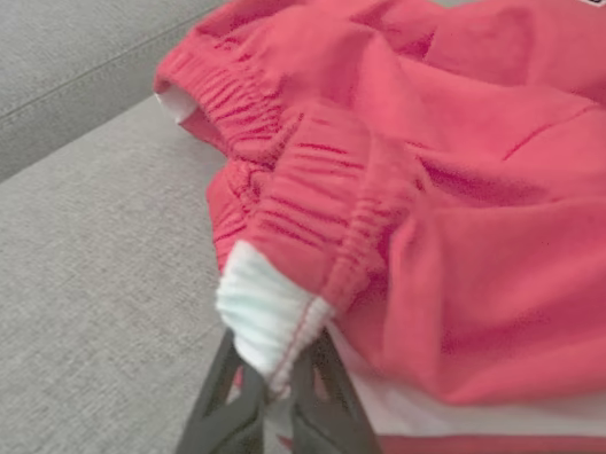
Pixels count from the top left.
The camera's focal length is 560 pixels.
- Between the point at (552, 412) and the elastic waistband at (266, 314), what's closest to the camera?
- the elastic waistband at (266, 314)
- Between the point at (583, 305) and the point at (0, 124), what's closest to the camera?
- the point at (583, 305)
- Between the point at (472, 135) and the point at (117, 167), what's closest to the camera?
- the point at (472, 135)
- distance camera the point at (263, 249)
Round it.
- roughly 3 inches
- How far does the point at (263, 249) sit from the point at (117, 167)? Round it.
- roughly 6 inches
